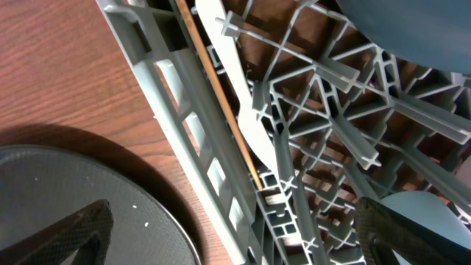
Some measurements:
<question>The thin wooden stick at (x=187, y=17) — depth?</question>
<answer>19.5 cm</answer>
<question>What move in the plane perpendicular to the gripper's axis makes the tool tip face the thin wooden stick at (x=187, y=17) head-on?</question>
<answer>Left 3.9 cm, then up 7.5 cm</answer>
